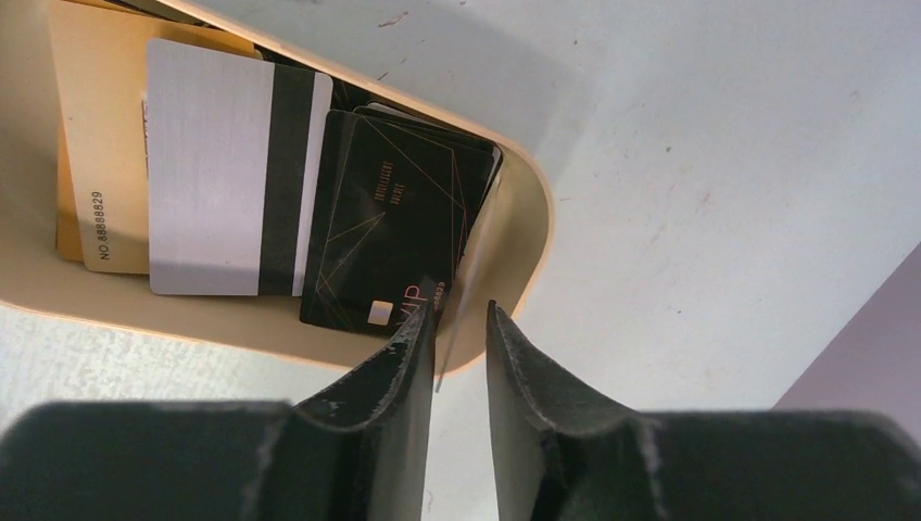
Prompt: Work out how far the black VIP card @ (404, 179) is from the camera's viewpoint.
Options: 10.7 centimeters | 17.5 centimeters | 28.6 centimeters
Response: 17.5 centimeters

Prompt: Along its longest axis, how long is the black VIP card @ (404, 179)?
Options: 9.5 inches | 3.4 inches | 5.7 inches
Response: 3.4 inches

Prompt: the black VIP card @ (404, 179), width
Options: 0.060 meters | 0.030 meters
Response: 0.060 meters

